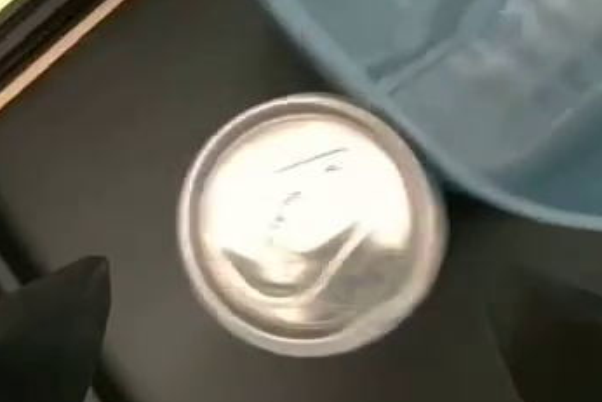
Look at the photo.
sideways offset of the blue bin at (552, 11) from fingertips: 11.8 cm right.
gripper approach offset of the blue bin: 15.4 cm.
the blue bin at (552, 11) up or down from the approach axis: Up.
